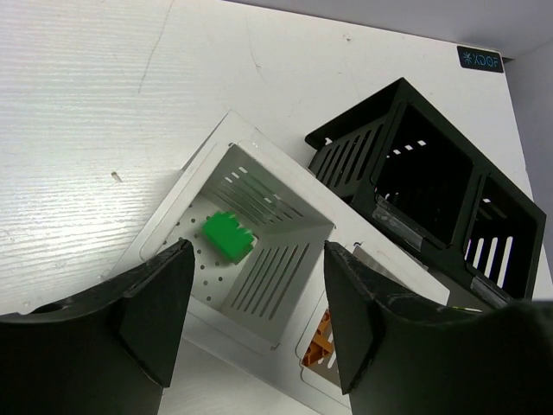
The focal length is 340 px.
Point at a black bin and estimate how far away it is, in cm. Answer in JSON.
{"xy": [490, 213], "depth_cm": 30.6}
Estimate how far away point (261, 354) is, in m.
0.16
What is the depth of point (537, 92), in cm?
55.6
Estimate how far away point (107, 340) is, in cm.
7.3
